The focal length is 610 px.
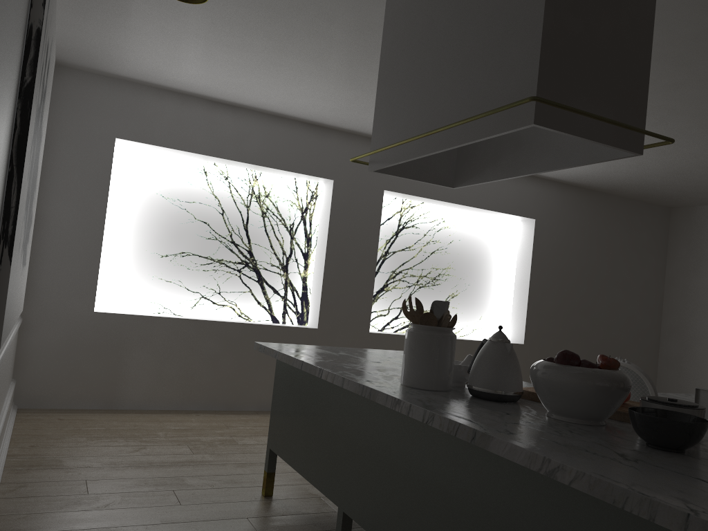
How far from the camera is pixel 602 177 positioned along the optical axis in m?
5.90

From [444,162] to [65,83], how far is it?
3.10 metres

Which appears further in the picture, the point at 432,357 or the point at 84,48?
the point at 84,48

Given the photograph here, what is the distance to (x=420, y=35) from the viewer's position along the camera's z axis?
2107mm

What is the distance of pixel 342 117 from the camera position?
4802mm

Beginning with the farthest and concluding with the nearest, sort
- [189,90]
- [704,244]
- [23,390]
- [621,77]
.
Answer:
[704,244] > [189,90] > [23,390] > [621,77]

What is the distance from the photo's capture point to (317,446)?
8.05 feet

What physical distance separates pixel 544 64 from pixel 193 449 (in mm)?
2957

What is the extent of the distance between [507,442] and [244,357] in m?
3.72

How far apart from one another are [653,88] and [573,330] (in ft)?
11.1

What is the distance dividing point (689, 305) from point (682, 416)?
5.96m

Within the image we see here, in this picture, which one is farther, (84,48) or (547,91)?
(84,48)

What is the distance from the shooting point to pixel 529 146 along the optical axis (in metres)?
2.13

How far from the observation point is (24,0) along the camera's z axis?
1632mm

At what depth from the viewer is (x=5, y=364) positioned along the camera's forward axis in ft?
9.99

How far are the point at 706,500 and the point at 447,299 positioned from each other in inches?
204

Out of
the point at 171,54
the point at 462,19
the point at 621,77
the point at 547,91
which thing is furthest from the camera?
the point at 171,54

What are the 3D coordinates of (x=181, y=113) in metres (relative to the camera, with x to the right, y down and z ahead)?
(-1.30, -1.15, 4.63)

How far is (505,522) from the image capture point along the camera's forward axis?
1.46 meters

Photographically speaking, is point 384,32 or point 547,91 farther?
point 384,32

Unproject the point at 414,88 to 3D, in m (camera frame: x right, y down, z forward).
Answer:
(0.21, -0.61, 2.10)

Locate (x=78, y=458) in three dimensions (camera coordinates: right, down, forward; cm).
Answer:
(-144, 101, 321)

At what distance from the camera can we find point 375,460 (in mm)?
2033
